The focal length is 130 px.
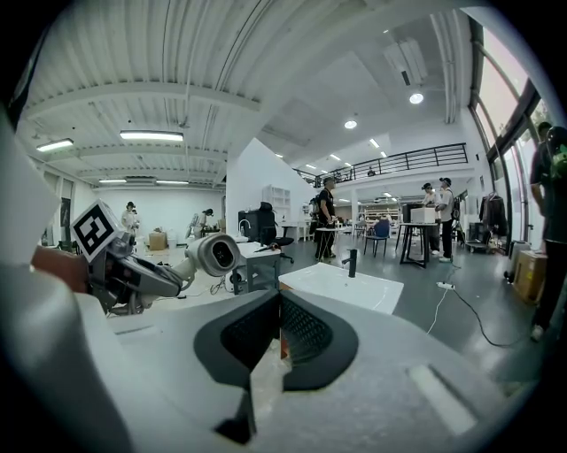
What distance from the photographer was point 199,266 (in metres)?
0.185

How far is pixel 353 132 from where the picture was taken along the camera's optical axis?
5.267 metres

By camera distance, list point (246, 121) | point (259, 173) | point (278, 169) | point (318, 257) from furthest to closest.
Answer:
point (278, 169)
point (259, 173)
point (318, 257)
point (246, 121)

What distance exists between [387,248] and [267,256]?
11.295 feet

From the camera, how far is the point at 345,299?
1.715 ft

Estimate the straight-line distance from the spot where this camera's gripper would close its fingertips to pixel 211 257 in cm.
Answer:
11.8

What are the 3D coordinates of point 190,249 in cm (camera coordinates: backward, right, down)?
(-20.1, -15.3, 4.4)

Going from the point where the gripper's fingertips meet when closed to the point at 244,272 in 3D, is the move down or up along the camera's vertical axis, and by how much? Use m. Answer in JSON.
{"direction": "down", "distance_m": 0.639}

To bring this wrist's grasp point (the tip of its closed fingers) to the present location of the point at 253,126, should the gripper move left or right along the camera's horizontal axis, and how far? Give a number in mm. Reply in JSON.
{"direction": "left", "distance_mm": 432}

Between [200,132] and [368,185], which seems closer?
[200,132]

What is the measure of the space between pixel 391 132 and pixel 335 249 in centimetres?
607.4

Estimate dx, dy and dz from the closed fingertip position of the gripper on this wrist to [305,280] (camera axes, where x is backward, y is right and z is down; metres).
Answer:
(-0.641, 0.150, 0.284)

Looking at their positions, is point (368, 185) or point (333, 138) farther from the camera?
point (333, 138)

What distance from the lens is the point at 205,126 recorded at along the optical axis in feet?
6.294

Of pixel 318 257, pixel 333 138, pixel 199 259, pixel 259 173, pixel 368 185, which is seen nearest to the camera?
pixel 199 259

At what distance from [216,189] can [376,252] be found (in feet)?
19.150

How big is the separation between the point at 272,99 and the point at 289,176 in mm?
3514

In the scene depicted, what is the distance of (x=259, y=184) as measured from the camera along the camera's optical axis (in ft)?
12.861

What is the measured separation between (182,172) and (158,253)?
286.3cm

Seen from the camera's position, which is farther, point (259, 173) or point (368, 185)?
point (368, 185)

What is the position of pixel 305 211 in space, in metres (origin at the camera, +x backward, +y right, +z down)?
(-5.187, 0.953, -0.478)

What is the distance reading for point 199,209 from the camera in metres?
4.874

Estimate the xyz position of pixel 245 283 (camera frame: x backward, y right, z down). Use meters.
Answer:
(-1.780, -0.500, 0.851)

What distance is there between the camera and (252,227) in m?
2.624

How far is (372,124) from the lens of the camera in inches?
172.86

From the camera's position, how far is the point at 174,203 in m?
4.376

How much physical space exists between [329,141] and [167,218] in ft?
27.905
